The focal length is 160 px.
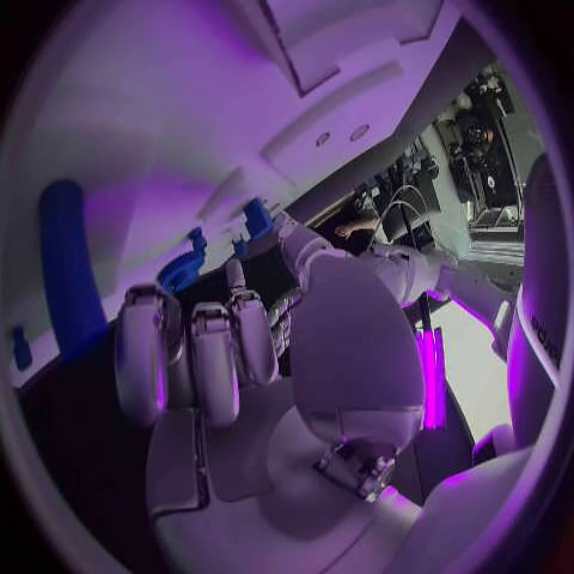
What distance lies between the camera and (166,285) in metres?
0.15

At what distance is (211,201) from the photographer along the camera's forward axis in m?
0.11

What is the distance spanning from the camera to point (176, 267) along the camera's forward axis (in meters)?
0.15

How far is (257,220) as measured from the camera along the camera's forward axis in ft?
0.45

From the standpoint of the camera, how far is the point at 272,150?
93 millimetres

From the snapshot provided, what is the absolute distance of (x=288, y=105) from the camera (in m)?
0.07

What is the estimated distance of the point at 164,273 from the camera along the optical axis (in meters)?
0.15

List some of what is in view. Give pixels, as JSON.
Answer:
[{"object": "blue bar", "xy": [69, 267]}]

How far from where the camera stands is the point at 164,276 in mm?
148
